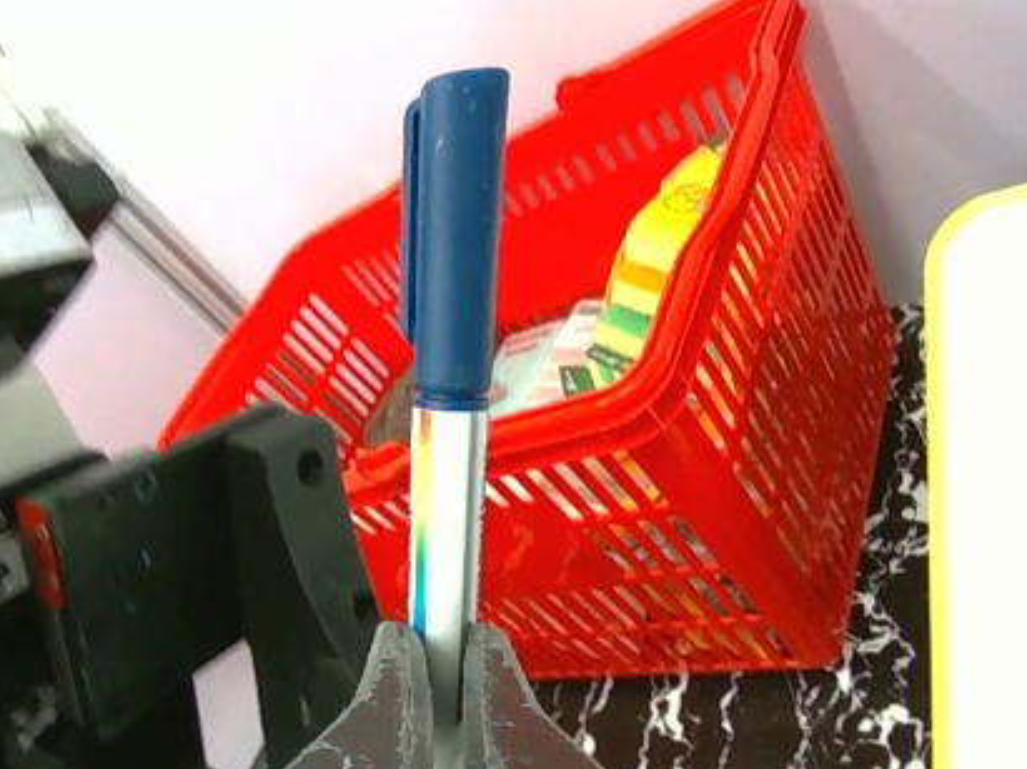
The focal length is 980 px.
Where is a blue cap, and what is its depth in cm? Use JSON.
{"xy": [452, 169], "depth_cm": 12.7}
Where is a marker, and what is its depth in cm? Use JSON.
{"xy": [459, 118], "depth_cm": 12.6}
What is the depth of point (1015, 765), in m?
0.362
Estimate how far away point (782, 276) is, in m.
0.478
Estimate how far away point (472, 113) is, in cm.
12.6
